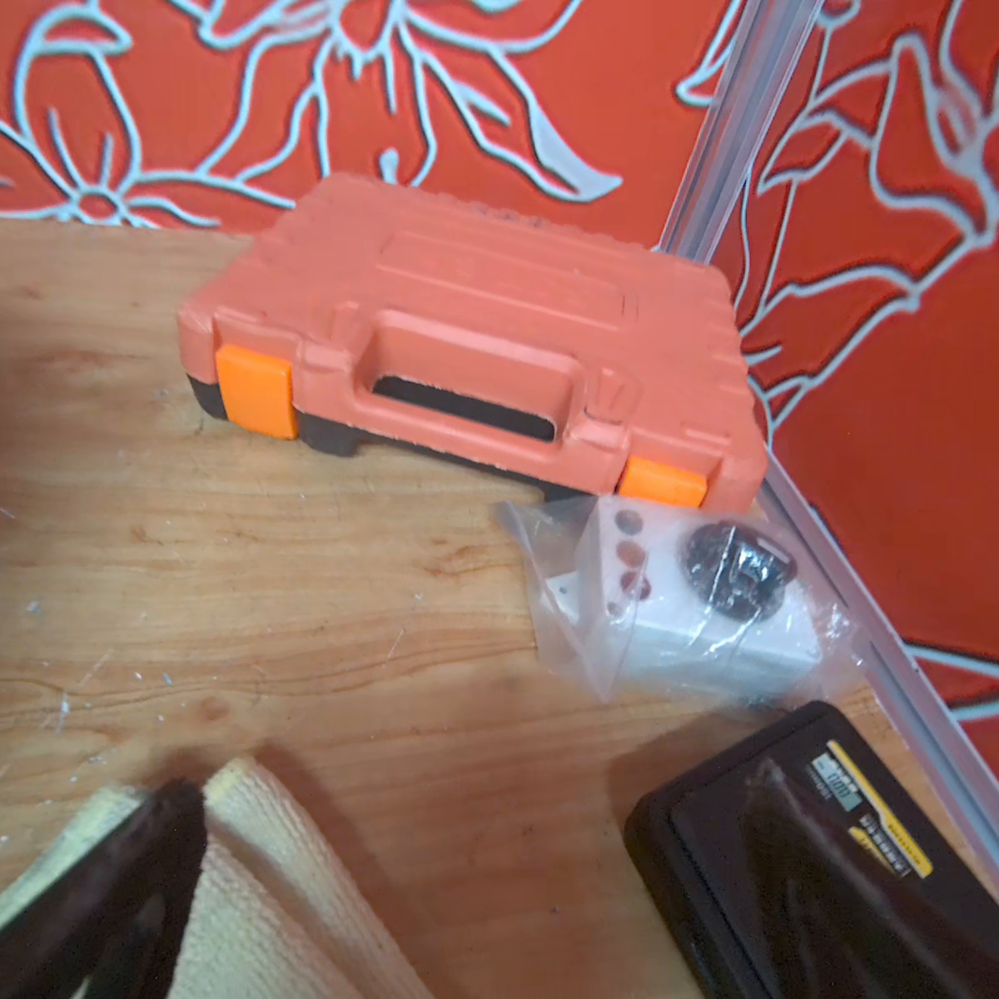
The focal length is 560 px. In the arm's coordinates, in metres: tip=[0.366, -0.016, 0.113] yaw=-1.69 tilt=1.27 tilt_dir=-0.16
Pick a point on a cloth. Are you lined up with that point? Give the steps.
Cloth: at (285, 934)
Spot straight below the gripper: (430, 932)
Gap right in the image ≈ -0.039 m
Gap up in the image ≈ -0.005 m
Image right, in the arm's axes = (cos(yaw), sin(yaw)) = (cos(-1.69), sin(-1.69)) = (-0.119, -0.993)
Image up, in the arm's axes = (-sin(yaw), cos(yaw)) = (0.993, -0.119)
Move = gap right * image right + gap up * image up = -0.039 * (-0.119, -0.993) + (-0.005) * (0.993, -0.119) = (0.000, 0.039) m
New position = tip + move = (0.366, -0.016) + (0.000, 0.039) = (0.366, 0.023) m
Distance to move = sqrt(0.000^2 + 0.039^2) = 0.039 m
Lined up (within 0.02 m)? 0.039 >= 0.02, so no
